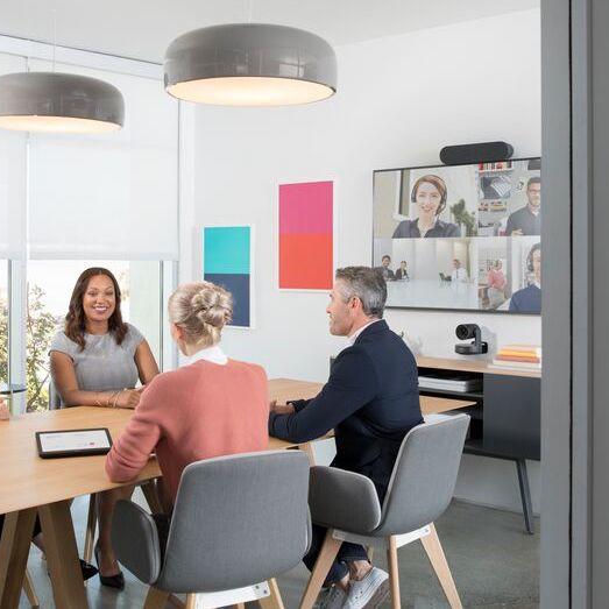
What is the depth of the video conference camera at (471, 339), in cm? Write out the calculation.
Edge pixels: (454, 346), (489, 346)
Physical size ~ 19.8 cm
Apparent size = 489 - 454 = 35 px
Focal length ~ 900 px
Distance from the camera = focal length * physical size / apparent size = 900 * 19.8 / 35 = 509.1 cm
